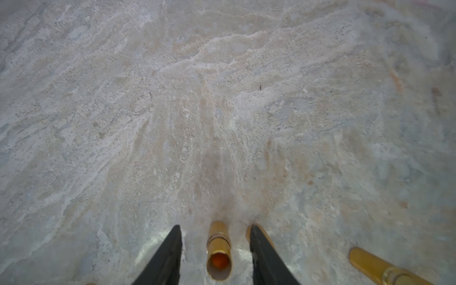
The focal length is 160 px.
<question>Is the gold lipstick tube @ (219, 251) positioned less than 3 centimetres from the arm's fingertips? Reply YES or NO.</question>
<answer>YES</answer>
